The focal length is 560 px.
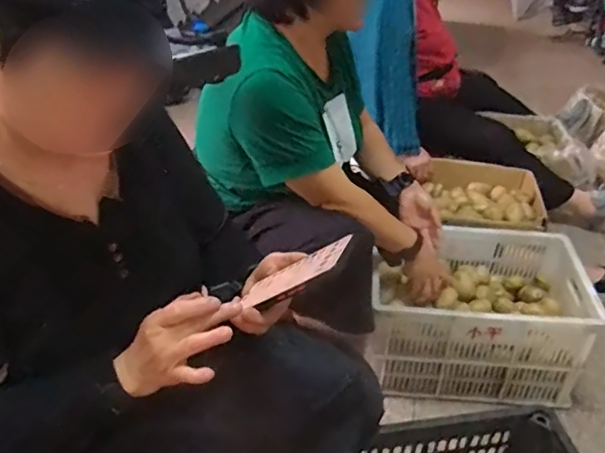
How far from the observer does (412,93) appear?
1.73m

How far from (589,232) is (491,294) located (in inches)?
30.21

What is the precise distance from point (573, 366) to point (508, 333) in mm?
168

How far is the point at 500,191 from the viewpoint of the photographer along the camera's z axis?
1.75 metres

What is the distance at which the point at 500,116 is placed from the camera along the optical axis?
2.25 metres

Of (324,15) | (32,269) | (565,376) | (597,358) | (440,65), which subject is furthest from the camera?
(440,65)

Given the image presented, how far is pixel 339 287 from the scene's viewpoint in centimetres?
110.3

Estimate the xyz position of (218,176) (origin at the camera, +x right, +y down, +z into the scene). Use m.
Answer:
(-0.177, -0.107, 1.189)

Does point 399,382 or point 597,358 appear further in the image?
point 597,358

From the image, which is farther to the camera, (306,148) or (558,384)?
(558,384)

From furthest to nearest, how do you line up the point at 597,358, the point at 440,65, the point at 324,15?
the point at 440,65 > the point at 597,358 > the point at 324,15

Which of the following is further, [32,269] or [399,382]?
[399,382]

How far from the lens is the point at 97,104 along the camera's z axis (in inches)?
23.27

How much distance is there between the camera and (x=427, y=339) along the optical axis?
1.16 meters

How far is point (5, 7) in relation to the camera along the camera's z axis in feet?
1.61

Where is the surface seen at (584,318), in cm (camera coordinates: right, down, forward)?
(57.5, 18.7, 110.8)

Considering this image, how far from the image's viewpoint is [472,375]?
1211mm

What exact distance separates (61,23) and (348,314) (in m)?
0.73

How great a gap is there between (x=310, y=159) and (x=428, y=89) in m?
0.84

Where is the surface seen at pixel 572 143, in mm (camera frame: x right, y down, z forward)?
(969, -300, 1957)

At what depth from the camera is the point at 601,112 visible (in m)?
2.28

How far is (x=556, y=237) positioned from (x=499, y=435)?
0.63 metres
